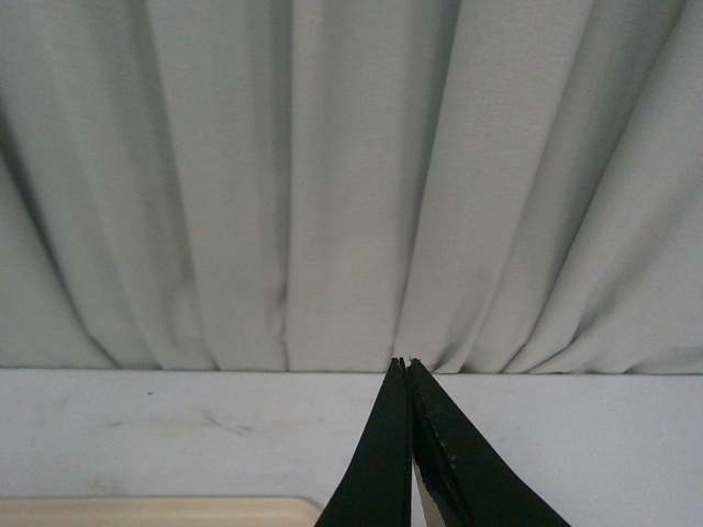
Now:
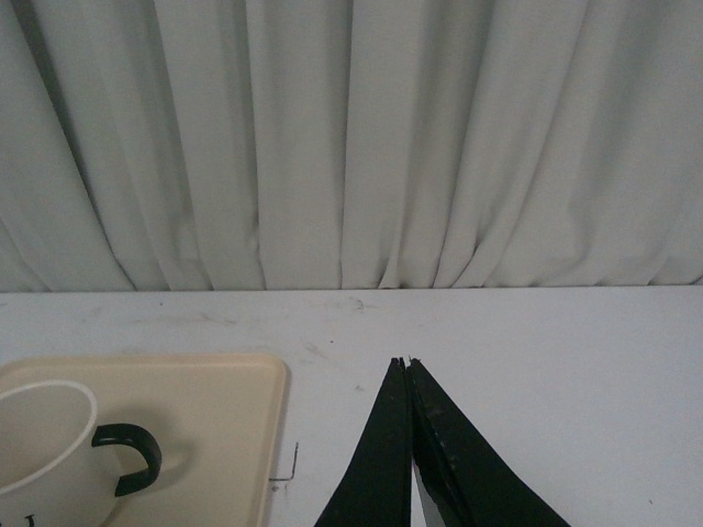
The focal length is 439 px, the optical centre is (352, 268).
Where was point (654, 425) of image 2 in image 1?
out of view
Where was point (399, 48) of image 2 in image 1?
[530, 71]
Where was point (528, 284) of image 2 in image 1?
[628, 372]
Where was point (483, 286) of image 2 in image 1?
[570, 372]
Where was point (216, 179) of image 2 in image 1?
[231, 244]
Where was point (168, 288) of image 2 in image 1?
[160, 367]
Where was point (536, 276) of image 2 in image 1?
[642, 363]
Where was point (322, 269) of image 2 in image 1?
[366, 352]
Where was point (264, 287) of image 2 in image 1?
[286, 369]
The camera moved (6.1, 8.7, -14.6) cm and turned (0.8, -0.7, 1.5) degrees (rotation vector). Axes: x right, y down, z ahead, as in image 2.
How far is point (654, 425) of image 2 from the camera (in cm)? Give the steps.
Match in image 1: out of view, so can't triangulate
Estimated depth ≈ 40.9 cm
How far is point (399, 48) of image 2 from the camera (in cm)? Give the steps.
Match in image 1: (530, 71)
Lens distortion: small
With the camera's turn undone = (530, 71) rotated by (-0.8, 0.7, -1.5) degrees = (530, 73)
Shift in x = 530 − 399 = 131 px
Pixels from centre = 530 − 352 = 178 px
Depth = (focal length × move right − pixels from centre × move ahead) ÷ shift = (439 × 6.1 − 178 × (-14.6)) ÷ 131 = (2677.9 − (-2598.8)) ÷ 131 = 5276.7 ÷ 131 = 40.3 cm
